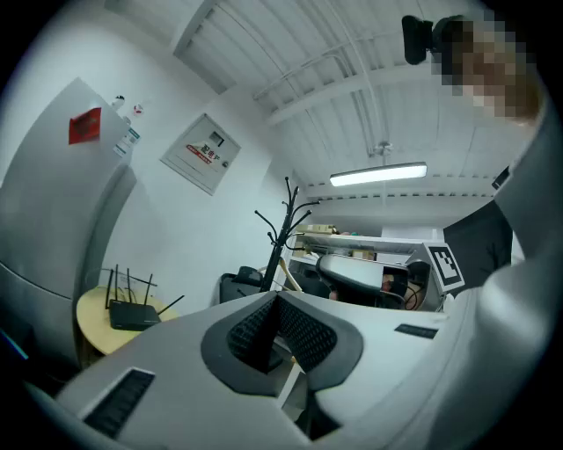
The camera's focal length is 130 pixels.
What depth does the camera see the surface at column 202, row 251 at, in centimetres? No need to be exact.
Close to 98 cm.
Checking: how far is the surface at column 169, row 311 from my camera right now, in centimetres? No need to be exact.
That's 61 cm.
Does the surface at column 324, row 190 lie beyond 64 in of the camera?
Yes.
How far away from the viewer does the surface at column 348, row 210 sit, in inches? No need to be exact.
About 100 in from the camera.
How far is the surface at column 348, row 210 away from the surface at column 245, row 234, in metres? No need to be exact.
That's roughly 2.19 m.
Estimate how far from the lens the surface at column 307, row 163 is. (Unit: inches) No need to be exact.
86 in, roughly.
